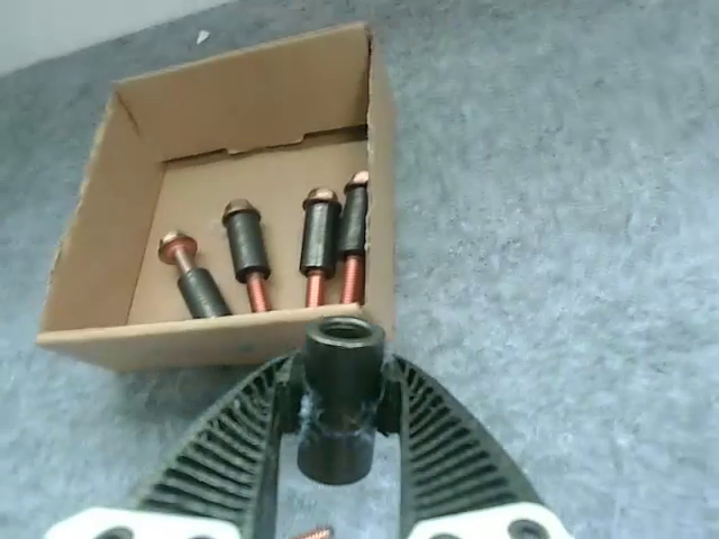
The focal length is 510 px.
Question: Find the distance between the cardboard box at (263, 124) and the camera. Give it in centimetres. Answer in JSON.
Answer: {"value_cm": 29.0}

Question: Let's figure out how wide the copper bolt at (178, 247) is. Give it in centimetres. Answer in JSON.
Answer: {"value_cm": 2.1}

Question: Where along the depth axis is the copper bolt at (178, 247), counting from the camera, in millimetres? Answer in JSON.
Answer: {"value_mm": 271}

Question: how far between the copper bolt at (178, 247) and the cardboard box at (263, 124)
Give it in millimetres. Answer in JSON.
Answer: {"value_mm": 85}

